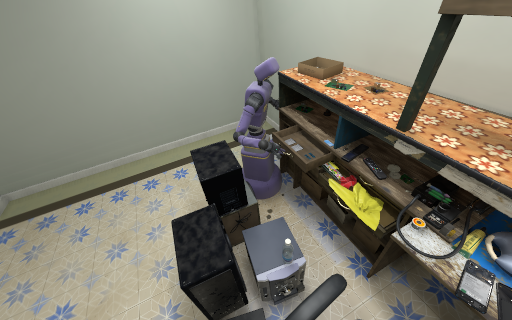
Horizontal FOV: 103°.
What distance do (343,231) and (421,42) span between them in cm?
130.9

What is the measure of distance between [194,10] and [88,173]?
7.466ft

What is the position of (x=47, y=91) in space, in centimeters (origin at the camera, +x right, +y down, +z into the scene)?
(-200.1, -65.8, 196.7)

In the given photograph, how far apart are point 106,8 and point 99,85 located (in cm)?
70.8

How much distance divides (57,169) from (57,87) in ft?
3.208

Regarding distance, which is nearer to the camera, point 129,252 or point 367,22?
point 367,22

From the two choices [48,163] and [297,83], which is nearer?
[297,83]

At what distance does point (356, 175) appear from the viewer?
1.213 m

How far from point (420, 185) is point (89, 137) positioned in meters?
3.025

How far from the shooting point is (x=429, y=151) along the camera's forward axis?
2.502 ft

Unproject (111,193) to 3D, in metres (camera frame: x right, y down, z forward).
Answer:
(-1.608, 0.373, 2.281)

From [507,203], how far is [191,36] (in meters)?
2.633

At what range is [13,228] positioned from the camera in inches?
79.74

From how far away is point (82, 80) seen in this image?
6.681ft

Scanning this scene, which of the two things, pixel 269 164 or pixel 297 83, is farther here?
pixel 269 164

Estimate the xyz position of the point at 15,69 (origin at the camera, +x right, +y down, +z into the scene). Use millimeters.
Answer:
(-2109, -793, 1797)

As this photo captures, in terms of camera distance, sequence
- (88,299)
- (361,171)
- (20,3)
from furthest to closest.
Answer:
(20,3), (88,299), (361,171)

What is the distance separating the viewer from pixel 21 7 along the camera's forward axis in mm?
1627

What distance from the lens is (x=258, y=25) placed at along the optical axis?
2.465m

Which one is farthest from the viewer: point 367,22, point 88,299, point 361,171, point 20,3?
point 20,3

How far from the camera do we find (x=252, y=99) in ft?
4.494

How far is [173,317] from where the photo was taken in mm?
1347

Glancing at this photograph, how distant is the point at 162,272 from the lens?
5.166ft
